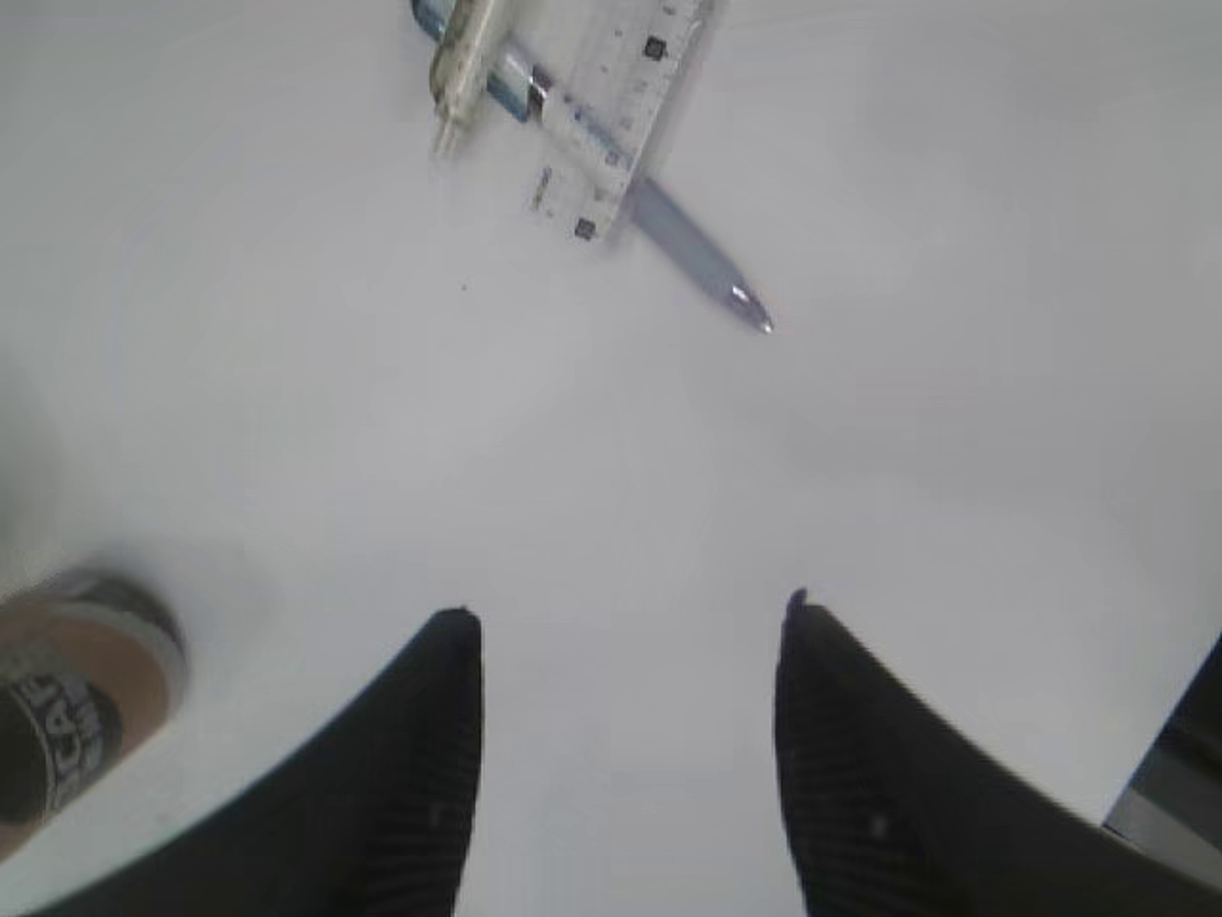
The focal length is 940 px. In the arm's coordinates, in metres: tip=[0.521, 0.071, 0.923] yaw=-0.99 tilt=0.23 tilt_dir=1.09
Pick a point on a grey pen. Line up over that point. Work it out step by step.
Grey pen: at (524, 86)
Spot straight below the gripper: (685, 448)
Error right in the image: about -0.047 m
Error up in the image: about 0.100 m
Image right, in the arm's axes = (cos(yaw), sin(yaw)) = (cos(-0.99), sin(-0.99)) = (0.549, -0.836)
Image up, in the arm's axes = (-sin(yaw), cos(yaw)) = (0.836, 0.549)
Move = error right * image right + error up * image up = -0.047 * (0.549, -0.836) + 0.100 * (0.836, 0.549) = (0.058, 0.094) m
Goal = tip + move = (0.521, 0.071) + (0.058, 0.094) = (0.579, 0.165) m
Distance to move = sqrt(0.058^2 + 0.094^2) = 0.110 m
Lined up before moving (within 0.02 m)? 0.110 >= 0.02, so no
